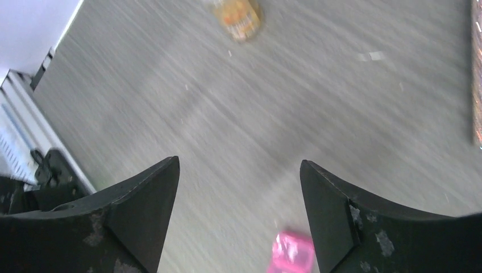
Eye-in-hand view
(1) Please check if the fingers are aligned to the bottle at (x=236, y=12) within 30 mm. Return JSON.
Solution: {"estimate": true}
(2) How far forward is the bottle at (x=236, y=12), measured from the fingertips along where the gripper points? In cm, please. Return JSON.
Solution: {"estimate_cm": 17.8}
